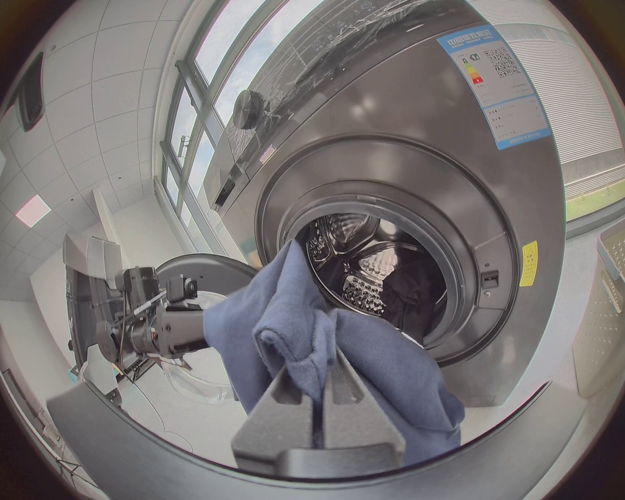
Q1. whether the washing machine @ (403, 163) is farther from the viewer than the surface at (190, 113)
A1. no

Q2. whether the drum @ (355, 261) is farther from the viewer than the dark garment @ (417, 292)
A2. yes

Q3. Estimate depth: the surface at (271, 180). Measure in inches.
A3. It's 9.7 inches away.

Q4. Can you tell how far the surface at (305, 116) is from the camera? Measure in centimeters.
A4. 16.1 centimeters or so.

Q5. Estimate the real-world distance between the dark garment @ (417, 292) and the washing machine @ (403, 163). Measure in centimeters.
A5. Just about 28.8 centimeters.

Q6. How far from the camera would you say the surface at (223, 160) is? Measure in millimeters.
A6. Roughly 279 millimeters from the viewpoint.

